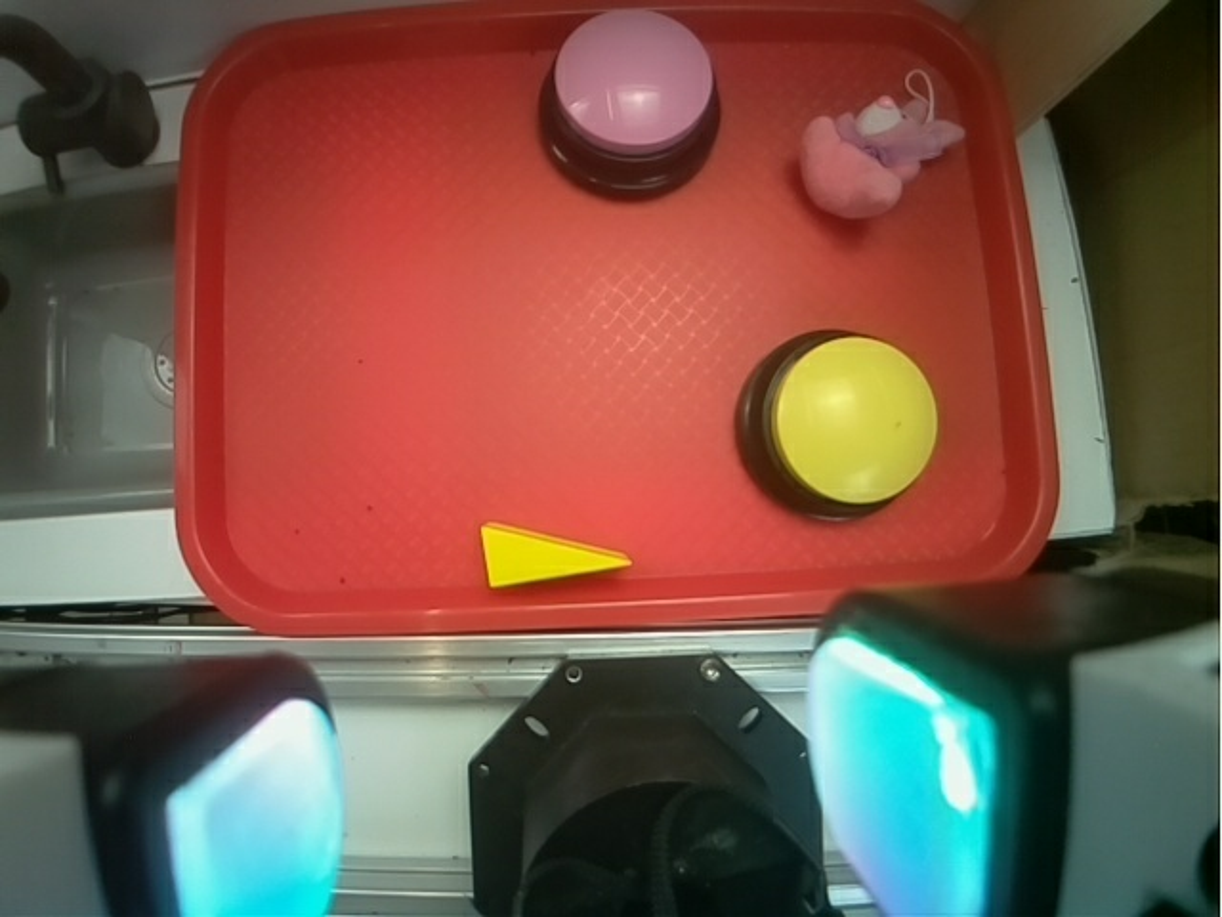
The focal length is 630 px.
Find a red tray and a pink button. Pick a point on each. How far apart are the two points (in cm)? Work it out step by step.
Red tray: pixel (384, 383), depth: about 30.8 cm
Pink button: pixel (631, 98), depth: about 28.4 cm
Offset across the image: about 17.5 cm
Depth offset = 30.8 - 28.4 = 2.4 cm
Total distance = sqrt(offset across the image^2 + depth offset^2) = sqrt(17.5^2 + 2.4^2) = 17.7 cm
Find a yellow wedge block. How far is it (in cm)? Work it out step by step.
Location: (545, 554)
Opposite edges: (484, 555), (625, 555)
Span in pixels = 625 - 484 = 141 px
Real span: about 6.5 cm
Depth = focal length * real span / span in pixels = 630 * 6.5 / 141 = 29.0 cm
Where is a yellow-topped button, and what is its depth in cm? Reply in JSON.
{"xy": [844, 426], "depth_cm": 26.8}
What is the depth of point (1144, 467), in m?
0.29
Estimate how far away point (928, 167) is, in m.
0.32
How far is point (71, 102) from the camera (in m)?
0.28
